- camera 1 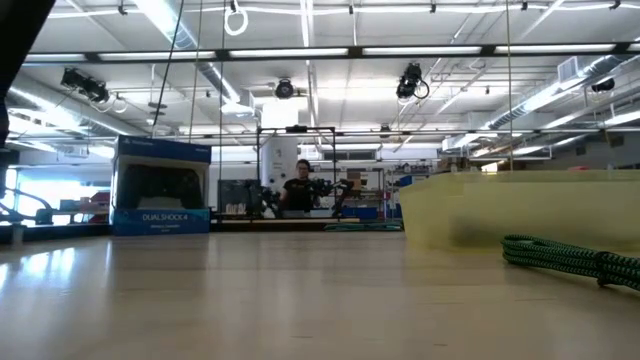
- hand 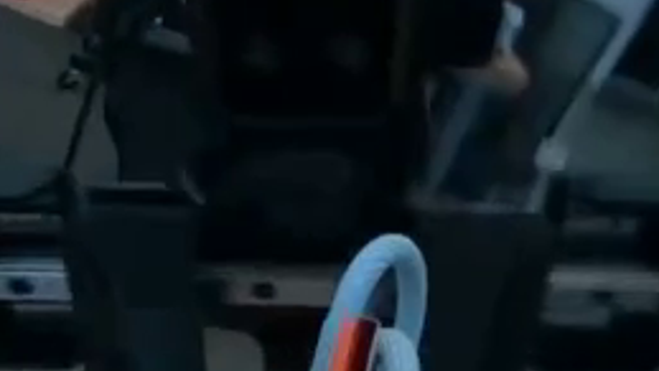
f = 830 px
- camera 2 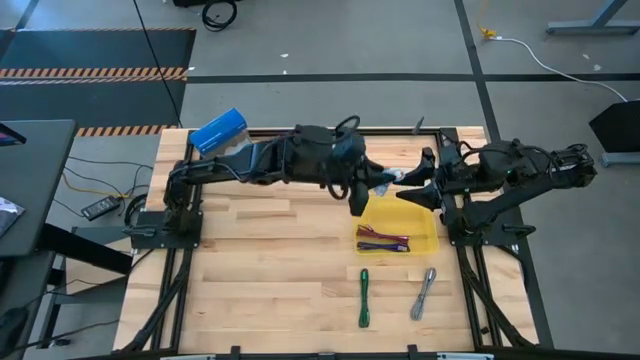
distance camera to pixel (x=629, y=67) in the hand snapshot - 6.05 meters.
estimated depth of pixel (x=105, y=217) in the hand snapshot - 0.18 meters.
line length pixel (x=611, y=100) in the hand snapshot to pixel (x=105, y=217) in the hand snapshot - 6.24 meters.
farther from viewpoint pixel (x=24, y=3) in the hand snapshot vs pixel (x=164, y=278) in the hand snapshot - Pixel (x=24, y=3) in the hand snapshot.
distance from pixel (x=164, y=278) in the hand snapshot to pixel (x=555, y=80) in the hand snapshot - 2.73 meters.
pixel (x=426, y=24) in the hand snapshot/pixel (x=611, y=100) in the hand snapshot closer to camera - Pixel (x=426, y=24) in the hand snapshot.
